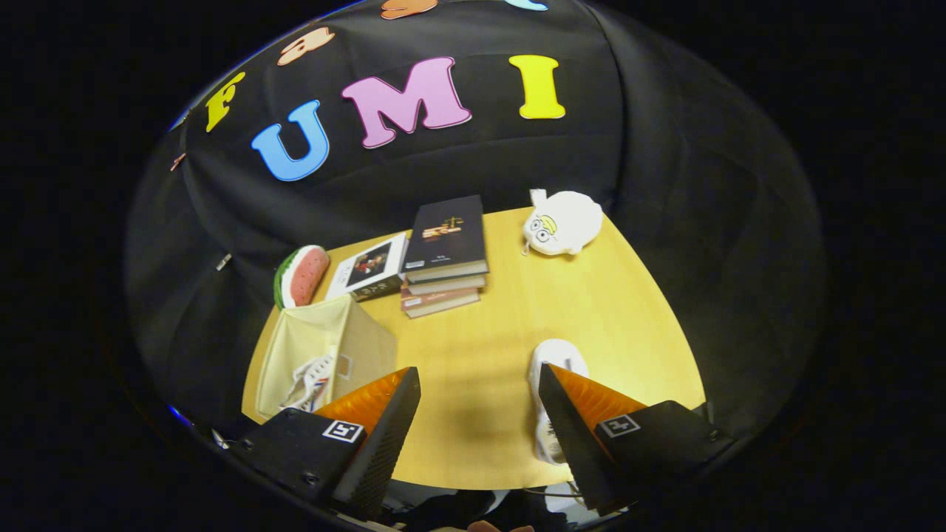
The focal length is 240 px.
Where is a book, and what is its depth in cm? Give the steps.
Position in the image: (448, 244)
Edge pixels: (409, 242), (483, 233)
Apparent size = sqrt((483 - 409)**2 + (242 - 233)**2) = 75 px
Actual size ~ 15.9 cm
Depth = focal length * actual size / apparent size = 240 * 15.9 / 75 = 50.9 cm
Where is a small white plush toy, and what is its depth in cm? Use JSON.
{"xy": [563, 224], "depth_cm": 49.5}
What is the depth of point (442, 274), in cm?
45.4
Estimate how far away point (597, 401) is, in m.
0.090
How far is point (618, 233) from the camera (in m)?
0.558
